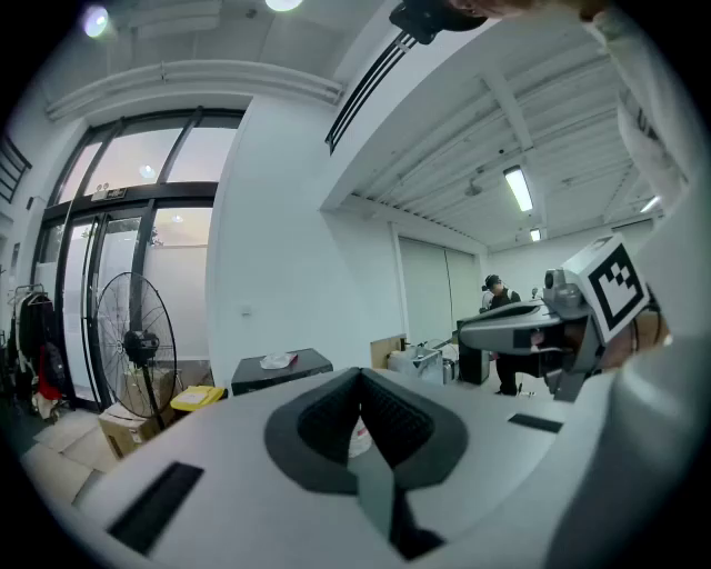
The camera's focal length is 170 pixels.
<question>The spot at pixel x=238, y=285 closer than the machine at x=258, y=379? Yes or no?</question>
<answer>no</answer>
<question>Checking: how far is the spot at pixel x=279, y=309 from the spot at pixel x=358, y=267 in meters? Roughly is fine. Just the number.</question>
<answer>1.0</answer>
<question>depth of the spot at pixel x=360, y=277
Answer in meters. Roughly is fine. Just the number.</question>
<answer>2.1</answer>
